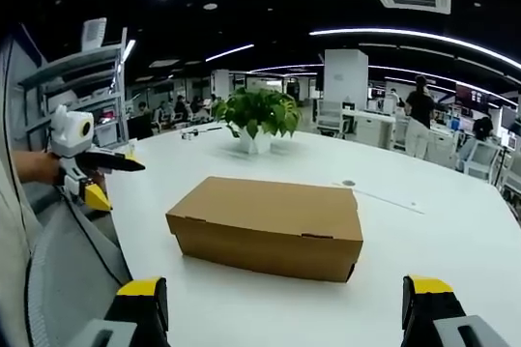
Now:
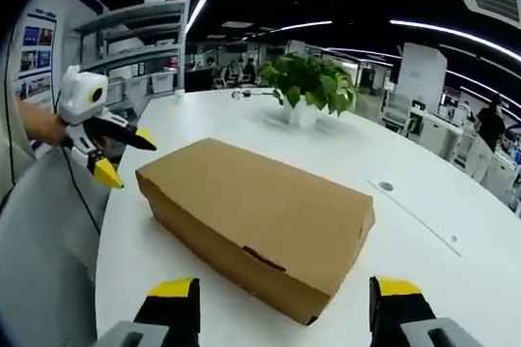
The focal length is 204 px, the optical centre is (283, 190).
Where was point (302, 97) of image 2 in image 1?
[259, 127]
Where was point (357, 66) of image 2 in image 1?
[281, 82]
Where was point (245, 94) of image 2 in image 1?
[194, 133]
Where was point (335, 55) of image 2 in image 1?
[259, 76]
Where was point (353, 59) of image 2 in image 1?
[276, 76]
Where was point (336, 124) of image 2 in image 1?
[288, 144]
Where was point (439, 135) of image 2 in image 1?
[374, 129]
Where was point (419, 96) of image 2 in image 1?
[347, 96]
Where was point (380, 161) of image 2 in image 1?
[335, 166]
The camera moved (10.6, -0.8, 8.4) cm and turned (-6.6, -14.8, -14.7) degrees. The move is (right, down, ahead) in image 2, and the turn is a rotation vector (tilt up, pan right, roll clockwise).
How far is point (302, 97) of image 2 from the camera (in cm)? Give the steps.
In image 1: (259, 127)
Lens distortion: too large to triangulate
Depth by eye ≈ 66.3 cm
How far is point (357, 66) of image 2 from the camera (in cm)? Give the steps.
In image 1: (281, 82)
Lens distortion: too large to triangulate
Depth by eye ≈ 515.7 cm
